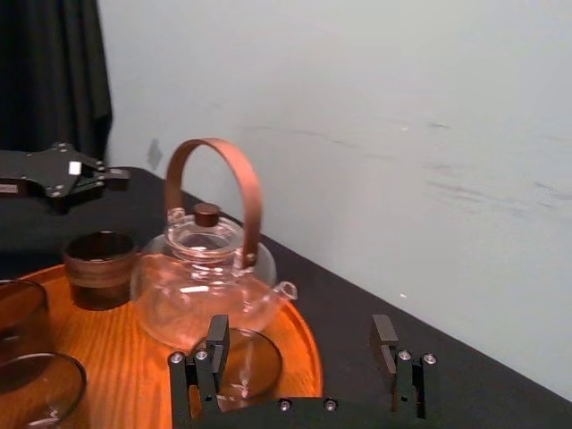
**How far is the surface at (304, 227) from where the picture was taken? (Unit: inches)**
21.2 inches

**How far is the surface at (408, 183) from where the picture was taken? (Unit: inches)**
16.2 inches

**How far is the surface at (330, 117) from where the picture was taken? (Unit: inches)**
18.6 inches

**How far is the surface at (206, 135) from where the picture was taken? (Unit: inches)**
26.4 inches

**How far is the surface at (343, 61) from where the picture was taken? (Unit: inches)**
17.4 inches

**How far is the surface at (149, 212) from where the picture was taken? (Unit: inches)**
24.5 inches

